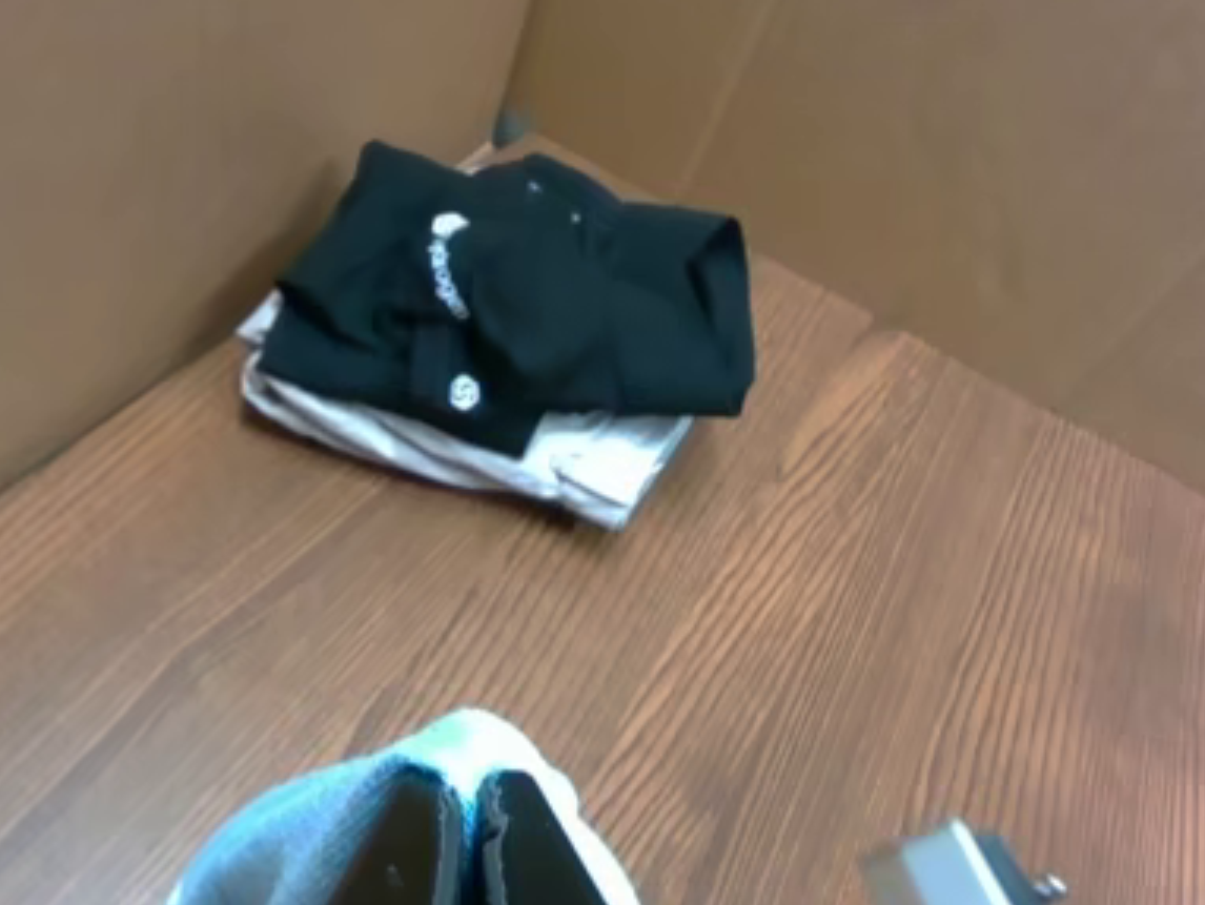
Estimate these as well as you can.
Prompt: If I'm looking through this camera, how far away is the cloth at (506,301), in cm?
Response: About 60.5 cm from the camera.

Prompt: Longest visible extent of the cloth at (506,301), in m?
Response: Best guess, 0.289 m.

